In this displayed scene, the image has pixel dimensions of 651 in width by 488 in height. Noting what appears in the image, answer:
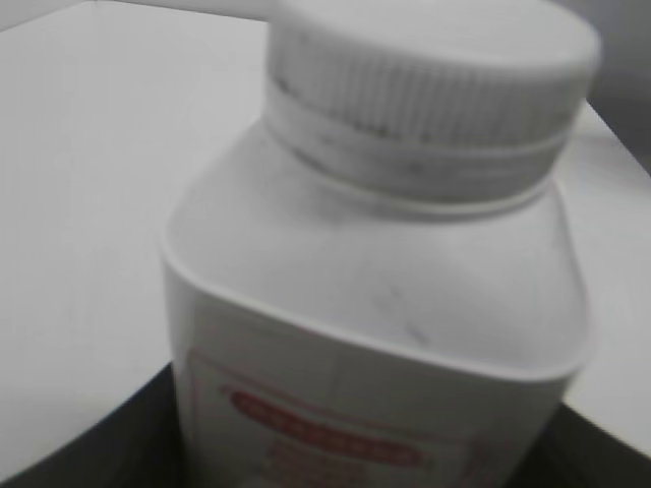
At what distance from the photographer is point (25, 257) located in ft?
0.759

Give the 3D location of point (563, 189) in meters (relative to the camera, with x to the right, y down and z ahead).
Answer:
(0.154, -0.025, 0.327)

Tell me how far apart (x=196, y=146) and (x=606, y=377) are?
0.890 feet

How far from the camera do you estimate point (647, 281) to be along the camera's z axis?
0.251m

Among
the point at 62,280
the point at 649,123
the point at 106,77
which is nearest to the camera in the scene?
the point at 62,280

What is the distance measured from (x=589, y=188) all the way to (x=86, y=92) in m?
0.375

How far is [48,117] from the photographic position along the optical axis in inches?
13.95

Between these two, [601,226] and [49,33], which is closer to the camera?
[601,226]

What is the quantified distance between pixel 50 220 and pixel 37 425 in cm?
12.5

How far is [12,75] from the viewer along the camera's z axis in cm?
40.6

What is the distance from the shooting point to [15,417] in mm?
165

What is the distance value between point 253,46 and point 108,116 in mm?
221

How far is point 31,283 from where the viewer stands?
0.717 feet

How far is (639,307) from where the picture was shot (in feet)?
0.770

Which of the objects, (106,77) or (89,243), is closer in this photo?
(89,243)

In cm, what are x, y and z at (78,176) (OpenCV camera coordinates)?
(-14.5, -3.0, 29.7)

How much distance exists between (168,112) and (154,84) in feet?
0.191

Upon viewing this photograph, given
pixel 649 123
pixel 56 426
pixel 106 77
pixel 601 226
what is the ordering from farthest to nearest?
pixel 649 123
pixel 106 77
pixel 601 226
pixel 56 426

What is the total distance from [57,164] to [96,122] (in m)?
0.063

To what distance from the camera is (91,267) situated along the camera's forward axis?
0.231m

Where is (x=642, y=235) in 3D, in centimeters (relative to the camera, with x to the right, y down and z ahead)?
(17.9, 0.4, 28.5)

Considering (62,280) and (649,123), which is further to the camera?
(649,123)

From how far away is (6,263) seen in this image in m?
0.227
